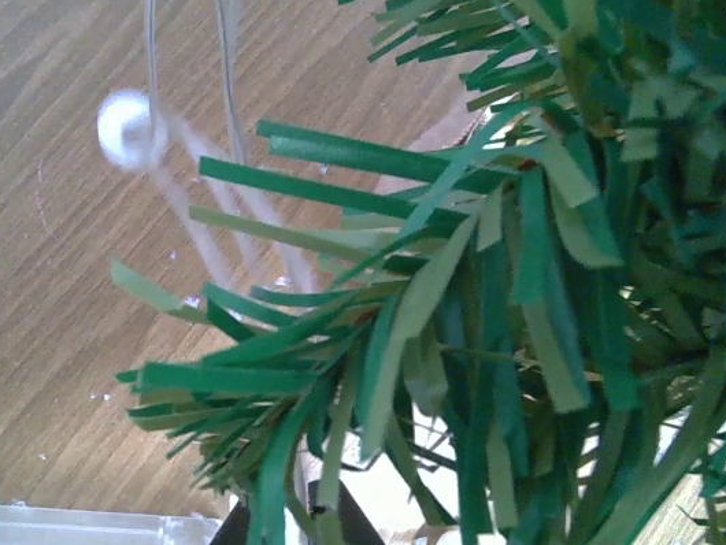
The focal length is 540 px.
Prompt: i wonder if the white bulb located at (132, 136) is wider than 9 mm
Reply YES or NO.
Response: YES

